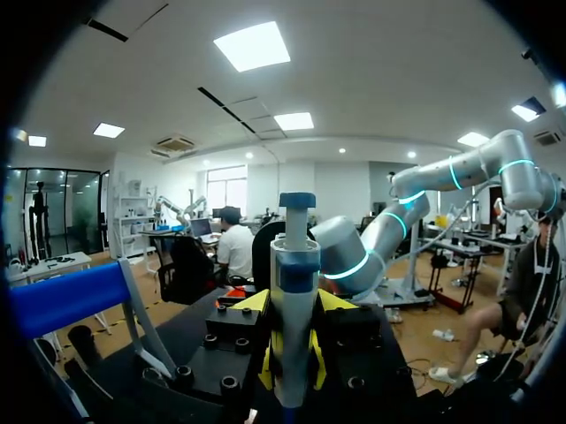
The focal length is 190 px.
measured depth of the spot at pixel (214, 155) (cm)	424
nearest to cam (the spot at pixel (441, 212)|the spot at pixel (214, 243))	spot at pixel (214, 243)
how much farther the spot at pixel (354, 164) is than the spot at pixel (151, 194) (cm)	120
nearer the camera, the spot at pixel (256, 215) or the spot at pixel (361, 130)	spot at pixel (361, 130)
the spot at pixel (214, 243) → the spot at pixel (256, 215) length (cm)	346
